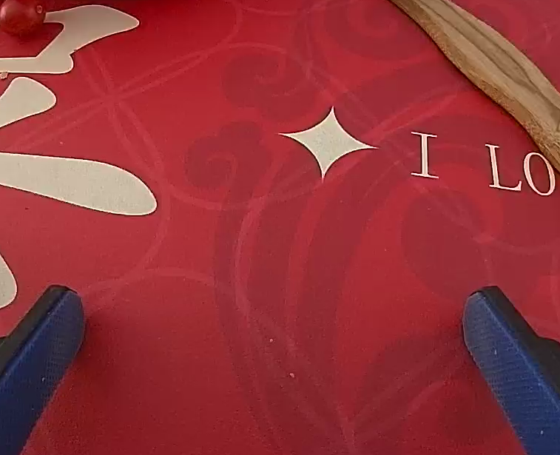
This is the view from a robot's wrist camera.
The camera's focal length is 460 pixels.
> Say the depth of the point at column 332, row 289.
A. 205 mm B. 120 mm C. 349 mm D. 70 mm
B
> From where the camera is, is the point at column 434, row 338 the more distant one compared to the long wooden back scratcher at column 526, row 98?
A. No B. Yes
A
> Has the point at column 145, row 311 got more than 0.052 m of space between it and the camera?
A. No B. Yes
B
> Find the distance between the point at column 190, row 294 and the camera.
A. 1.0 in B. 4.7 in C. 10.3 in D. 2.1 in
B
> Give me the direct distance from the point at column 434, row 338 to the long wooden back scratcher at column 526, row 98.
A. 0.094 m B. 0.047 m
A
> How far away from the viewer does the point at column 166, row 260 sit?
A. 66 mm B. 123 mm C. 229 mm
B
